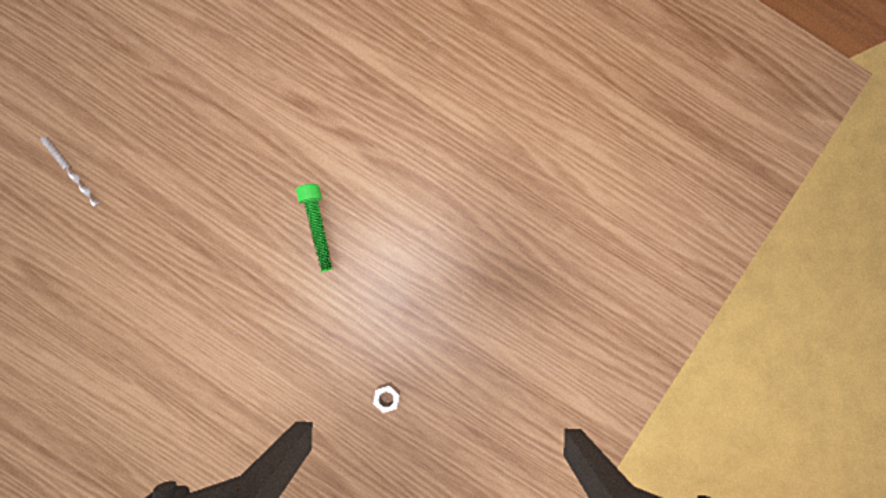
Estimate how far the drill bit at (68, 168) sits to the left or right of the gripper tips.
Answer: Around 0.311 metres left.
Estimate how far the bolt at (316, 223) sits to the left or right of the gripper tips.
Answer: Around 0.101 metres left.
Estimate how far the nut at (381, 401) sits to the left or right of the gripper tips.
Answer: Around 0.049 metres left.
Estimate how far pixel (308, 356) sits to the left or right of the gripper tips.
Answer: Around 0.112 metres left.
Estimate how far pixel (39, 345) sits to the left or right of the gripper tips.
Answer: Around 0.340 metres left.
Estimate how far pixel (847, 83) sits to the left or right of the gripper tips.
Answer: Around 0.344 metres right.
